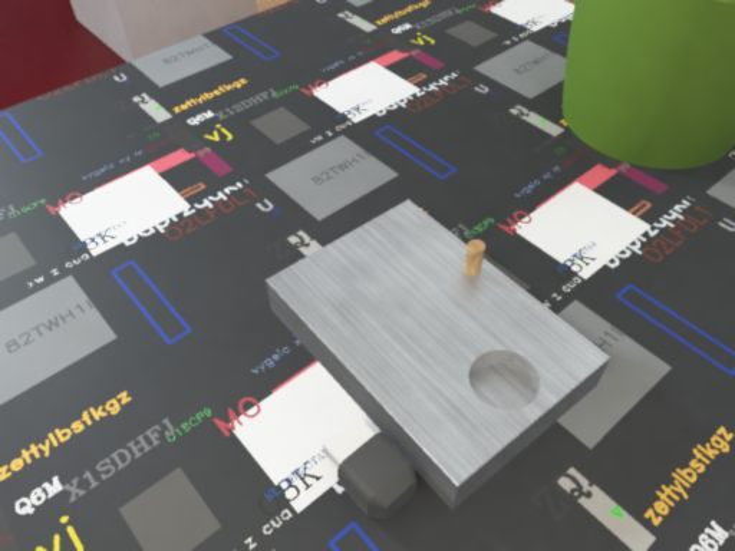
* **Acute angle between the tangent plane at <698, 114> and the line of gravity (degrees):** 6 deg
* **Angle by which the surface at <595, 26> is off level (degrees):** 87 deg
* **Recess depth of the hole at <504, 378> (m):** 0.01 m
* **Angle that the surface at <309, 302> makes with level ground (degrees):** 0 deg
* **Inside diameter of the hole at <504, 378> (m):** 0.03 m
